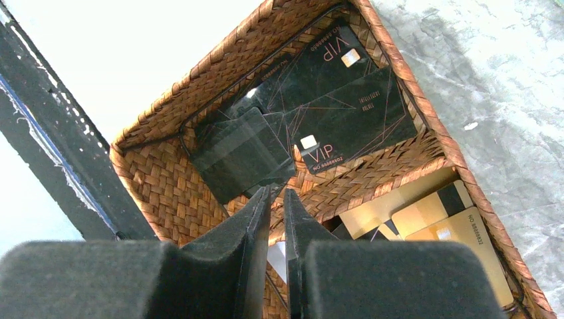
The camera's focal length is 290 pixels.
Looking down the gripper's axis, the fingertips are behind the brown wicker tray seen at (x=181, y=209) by 3.5 cm.
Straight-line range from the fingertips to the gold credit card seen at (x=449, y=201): 12.7 cm.
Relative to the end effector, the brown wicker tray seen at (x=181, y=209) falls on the left.
